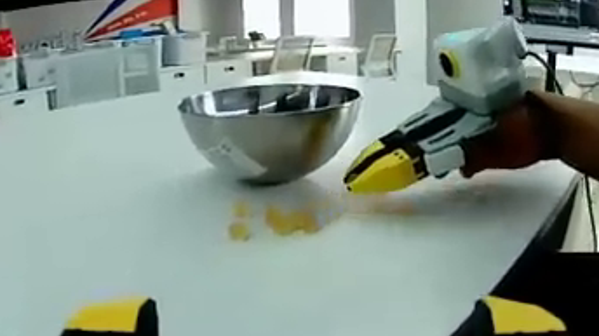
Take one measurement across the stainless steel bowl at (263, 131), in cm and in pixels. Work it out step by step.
Actual span ≈ 15.7 cm
Edge pixels: (188, 134), (349, 134)
Span in pixels = 349 - 188 = 161 px
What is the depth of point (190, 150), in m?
0.52
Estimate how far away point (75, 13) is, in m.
5.92
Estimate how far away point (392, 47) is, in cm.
382.2
